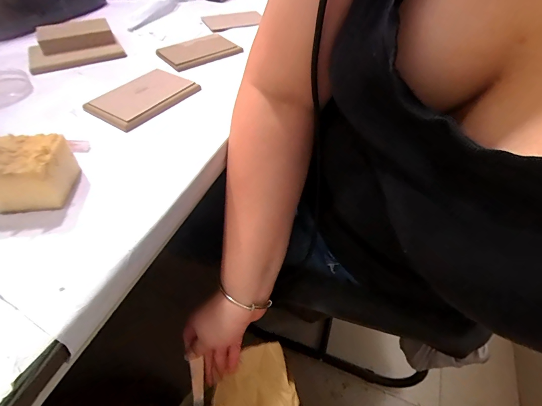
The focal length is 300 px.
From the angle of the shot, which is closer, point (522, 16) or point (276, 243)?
point (522, 16)

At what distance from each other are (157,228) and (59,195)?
89 mm

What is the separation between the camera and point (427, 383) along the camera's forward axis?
0.774m

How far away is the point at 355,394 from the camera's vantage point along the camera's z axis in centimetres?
78.3

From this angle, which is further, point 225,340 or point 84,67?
point 84,67

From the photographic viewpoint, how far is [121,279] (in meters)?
0.238

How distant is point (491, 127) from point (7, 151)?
1.151 ft

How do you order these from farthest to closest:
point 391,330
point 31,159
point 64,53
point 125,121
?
point 64,53 > point 391,330 > point 125,121 > point 31,159

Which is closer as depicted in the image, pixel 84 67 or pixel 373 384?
pixel 84 67

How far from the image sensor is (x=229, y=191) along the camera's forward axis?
34.3cm

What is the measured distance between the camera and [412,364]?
0.670 metres

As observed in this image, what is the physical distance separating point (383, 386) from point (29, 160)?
34.60 inches

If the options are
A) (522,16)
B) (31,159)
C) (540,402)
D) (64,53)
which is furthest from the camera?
(540,402)

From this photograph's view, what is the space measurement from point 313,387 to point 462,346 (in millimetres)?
529

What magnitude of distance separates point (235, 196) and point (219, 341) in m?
0.179

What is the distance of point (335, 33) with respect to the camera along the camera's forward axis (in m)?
0.247

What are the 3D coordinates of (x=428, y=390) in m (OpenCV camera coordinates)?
(0.400, 0.478, 0.772)

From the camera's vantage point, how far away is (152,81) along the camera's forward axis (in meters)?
0.411

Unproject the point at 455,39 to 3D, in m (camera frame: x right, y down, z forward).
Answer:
(0.101, -0.090, 0.167)

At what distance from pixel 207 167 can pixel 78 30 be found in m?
0.371

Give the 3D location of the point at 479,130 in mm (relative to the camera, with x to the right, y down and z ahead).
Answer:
(123, -43, 179)

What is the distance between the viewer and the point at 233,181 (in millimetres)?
337

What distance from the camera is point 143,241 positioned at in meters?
0.252
